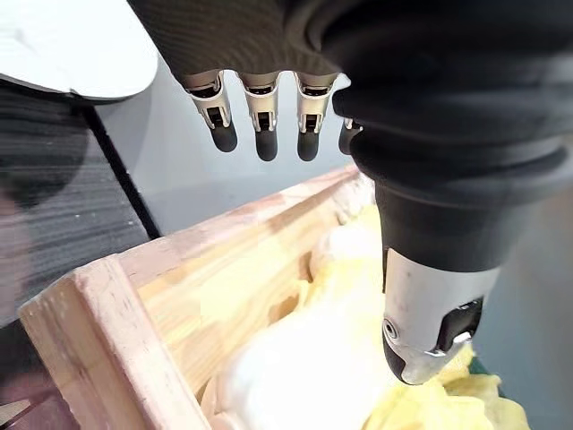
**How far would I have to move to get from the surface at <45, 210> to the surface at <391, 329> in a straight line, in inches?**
Approx. 6in

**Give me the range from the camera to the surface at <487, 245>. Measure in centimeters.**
Approx. 6cm

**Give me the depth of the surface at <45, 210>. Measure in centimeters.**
Approx. 11cm

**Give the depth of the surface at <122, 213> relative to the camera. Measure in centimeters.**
Approx. 14cm

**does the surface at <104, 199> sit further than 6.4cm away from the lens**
Yes

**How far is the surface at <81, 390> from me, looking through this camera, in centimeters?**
Approx. 7cm

